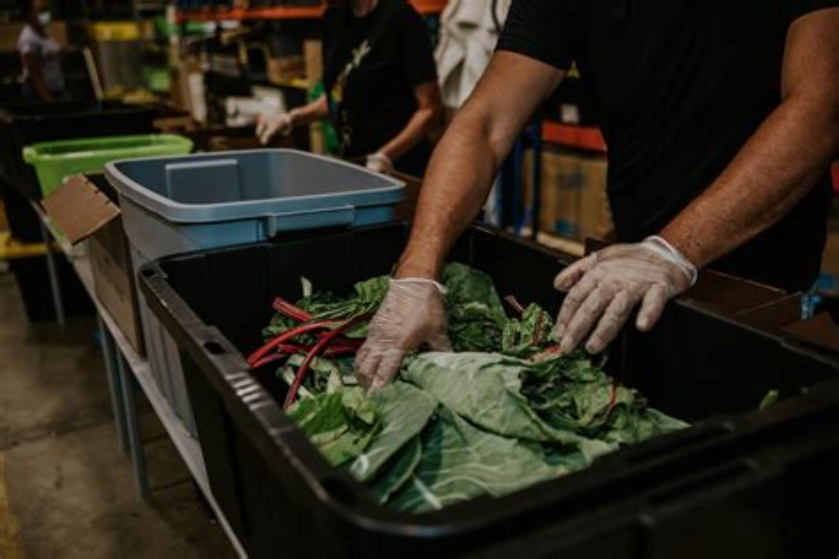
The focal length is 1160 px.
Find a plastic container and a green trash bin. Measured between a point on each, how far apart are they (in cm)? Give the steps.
Plastic container: at (236, 216), depth ~ 174.8 cm
Green trash bin: at (96, 154), depth ~ 254.6 cm
Gap in the image plane ~ 47.1 cm
Depth gap = 254.6 - 174.8 = 79.8 cm
Total distance = sqrt(gap in the image plane**2 + depth gap**2) = sqrt(47.1**2 + 79.8**2) = 92.7 cm
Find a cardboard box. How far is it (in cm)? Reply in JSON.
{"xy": [105, 246], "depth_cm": 214.5}
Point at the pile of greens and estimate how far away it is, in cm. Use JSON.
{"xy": [452, 398], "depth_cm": 145.7}
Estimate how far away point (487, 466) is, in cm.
136.2
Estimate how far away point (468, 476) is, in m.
1.346
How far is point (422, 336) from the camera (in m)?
1.644
